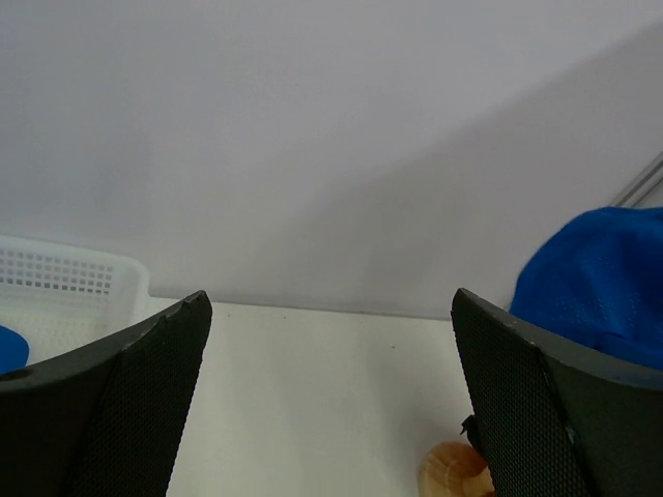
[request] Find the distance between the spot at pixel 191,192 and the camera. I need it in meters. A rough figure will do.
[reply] That's 0.54m.
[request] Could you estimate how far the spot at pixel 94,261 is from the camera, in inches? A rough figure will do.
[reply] Its depth is about 22in.
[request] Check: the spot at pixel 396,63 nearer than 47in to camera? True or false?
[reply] true
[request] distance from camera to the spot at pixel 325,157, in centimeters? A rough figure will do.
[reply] It's about 56cm away.
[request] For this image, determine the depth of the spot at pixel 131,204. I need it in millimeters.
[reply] It's about 535mm away.
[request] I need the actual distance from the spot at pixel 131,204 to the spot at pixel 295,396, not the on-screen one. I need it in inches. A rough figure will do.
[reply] About 15in, straight-line.
